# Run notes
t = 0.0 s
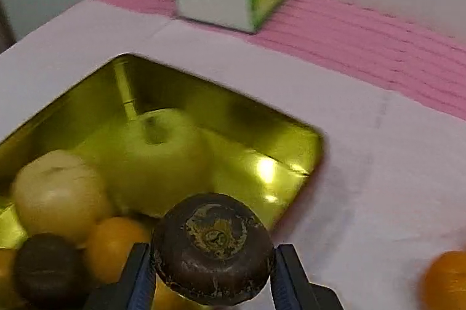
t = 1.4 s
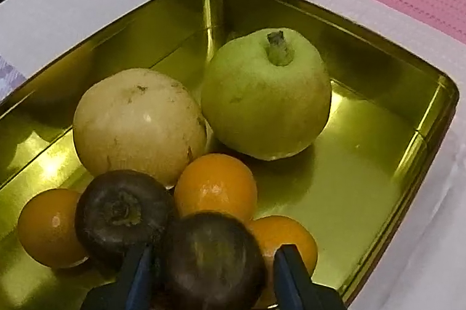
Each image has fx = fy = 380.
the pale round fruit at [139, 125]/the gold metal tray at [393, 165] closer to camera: the pale round fruit
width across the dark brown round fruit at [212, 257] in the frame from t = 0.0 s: 38 mm
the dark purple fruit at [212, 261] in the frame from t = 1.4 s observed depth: 108 mm
